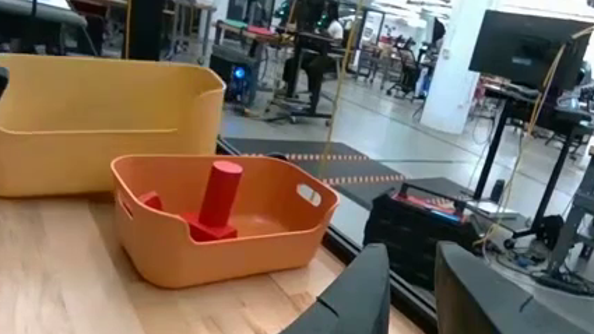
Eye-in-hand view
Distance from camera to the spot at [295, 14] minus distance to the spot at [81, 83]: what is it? Approximately 3.53 metres.
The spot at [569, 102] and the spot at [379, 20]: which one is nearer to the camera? The spot at [569, 102] is closer.
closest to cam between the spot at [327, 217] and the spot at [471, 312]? Closer: the spot at [471, 312]
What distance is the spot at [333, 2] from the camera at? Estimated at 4.23 metres.
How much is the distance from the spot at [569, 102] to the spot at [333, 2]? I get 2.47 metres.
